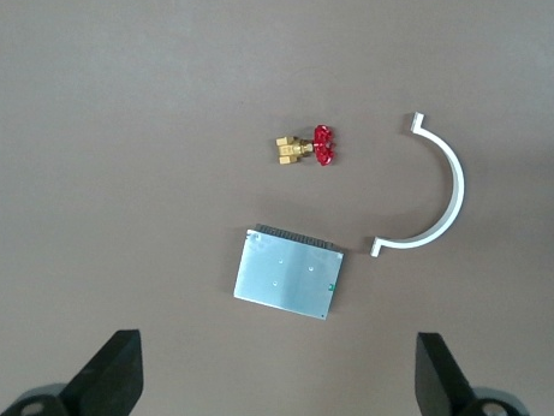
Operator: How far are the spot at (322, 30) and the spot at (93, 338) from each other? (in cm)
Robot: 55.9
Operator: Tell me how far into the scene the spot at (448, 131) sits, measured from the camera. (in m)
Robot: 0.596
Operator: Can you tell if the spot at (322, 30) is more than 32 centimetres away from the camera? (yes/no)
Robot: yes
